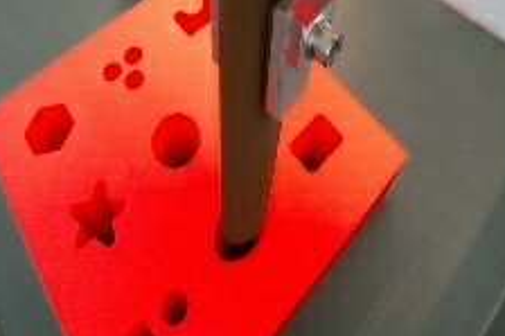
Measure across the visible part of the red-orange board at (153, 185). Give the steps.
Real size ≈ 23.2 cm
Edge pixels: (41, 73), (287, 318)
Size in pixels = √((287 - 41)² + (318 - 73)²) = 347 px
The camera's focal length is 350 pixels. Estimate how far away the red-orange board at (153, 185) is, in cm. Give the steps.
Distance from the camera = focal length × real size / size in pixels = 350 × 23.2 / 347 = 23.4 cm
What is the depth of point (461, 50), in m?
0.36
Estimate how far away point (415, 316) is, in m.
0.25
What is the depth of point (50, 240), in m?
0.23
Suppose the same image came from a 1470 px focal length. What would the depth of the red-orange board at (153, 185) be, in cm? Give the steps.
Distance from the camera = focal length × real size / size in pixels = 1470 × 23.2 / 347 = 98.3 cm
